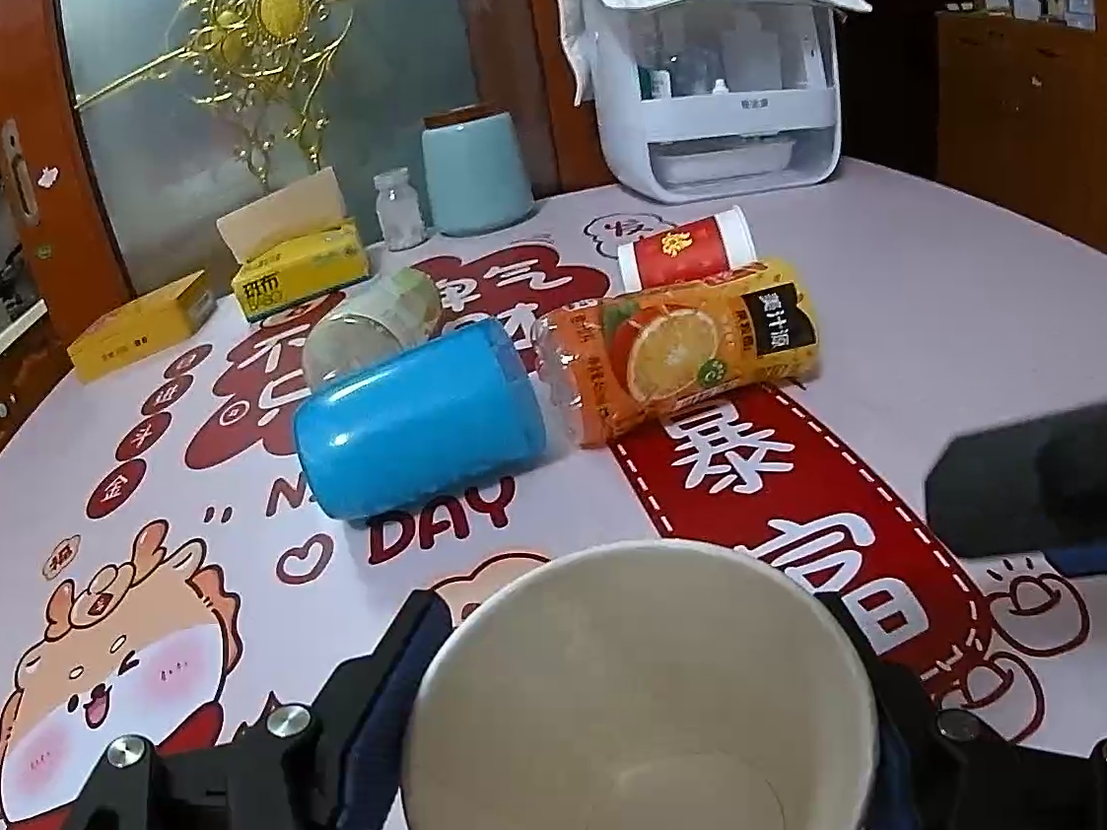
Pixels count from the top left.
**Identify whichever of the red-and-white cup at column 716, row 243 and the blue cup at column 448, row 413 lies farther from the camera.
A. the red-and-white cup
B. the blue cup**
A. the red-and-white cup

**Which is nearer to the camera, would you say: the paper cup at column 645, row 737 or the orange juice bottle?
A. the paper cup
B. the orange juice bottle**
A. the paper cup

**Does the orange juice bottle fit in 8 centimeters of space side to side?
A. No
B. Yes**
B. Yes

